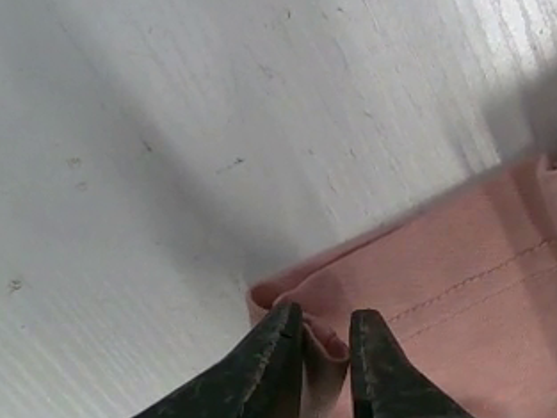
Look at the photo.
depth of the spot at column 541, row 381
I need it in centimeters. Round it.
16 centimeters

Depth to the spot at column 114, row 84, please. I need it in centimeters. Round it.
14 centimeters

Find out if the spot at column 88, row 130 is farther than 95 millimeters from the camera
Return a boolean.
true

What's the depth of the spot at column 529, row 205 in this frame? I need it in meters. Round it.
0.15 meters

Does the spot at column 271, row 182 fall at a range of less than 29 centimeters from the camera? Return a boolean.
true

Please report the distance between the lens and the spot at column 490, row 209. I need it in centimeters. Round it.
15 centimeters

